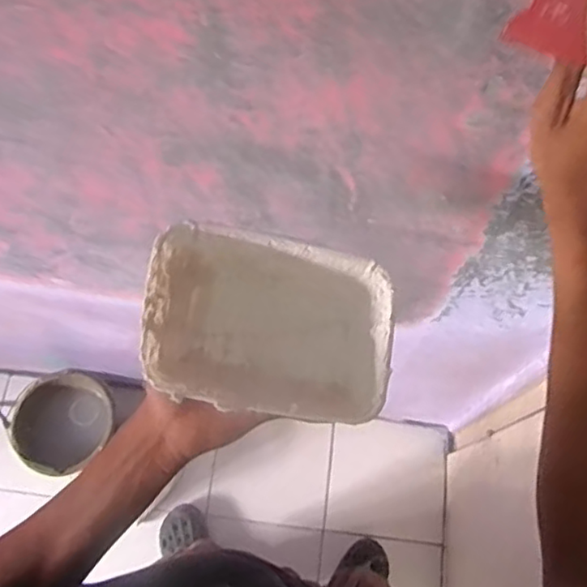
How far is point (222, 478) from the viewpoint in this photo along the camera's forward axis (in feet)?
5.496

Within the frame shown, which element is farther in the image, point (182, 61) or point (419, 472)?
point (419, 472)

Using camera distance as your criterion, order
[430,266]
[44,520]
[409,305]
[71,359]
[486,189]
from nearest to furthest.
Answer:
[44,520] → [486,189] → [430,266] → [409,305] → [71,359]

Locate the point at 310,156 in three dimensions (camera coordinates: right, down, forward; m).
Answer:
(0.014, -0.118, 0.544)

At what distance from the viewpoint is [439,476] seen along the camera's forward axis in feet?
5.417

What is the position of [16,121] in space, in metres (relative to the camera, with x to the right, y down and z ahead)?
(-0.246, -0.153, 0.559)

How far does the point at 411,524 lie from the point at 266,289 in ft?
4.412

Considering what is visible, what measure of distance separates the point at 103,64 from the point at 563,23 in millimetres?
311

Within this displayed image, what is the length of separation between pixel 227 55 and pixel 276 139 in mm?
103

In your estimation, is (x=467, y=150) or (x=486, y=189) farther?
(x=486, y=189)

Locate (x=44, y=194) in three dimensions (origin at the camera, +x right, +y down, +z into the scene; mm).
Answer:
(-267, -105, 673)

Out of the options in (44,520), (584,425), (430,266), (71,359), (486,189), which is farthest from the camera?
(71,359)

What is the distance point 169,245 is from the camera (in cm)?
44.5

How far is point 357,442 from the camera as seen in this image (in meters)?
1.686

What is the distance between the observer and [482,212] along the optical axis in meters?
0.589

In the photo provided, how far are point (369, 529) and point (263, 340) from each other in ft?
4.346

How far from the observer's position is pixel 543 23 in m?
0.350

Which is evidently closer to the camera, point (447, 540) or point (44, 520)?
point (44, 520)

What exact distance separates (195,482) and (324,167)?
130.5 cm

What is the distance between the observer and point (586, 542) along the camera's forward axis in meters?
0.410

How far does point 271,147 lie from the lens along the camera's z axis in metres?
0.539

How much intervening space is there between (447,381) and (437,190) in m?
0.722

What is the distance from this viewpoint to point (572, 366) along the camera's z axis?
16.87 inches
